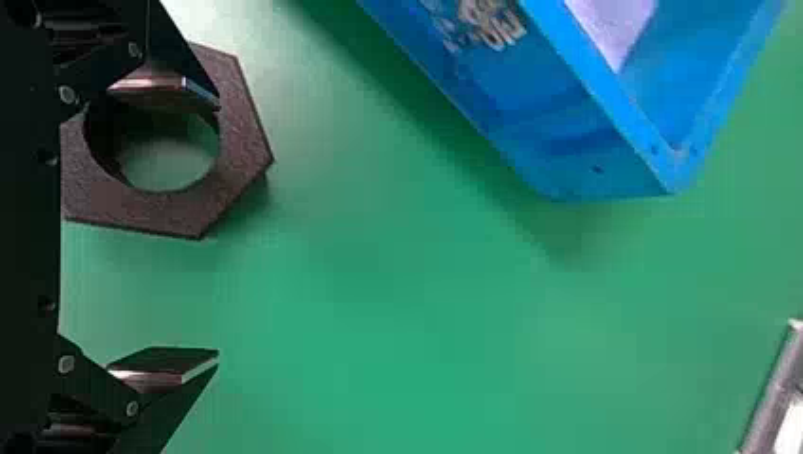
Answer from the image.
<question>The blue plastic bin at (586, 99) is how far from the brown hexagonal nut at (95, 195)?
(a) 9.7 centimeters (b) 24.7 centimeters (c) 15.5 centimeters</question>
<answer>b</answer>
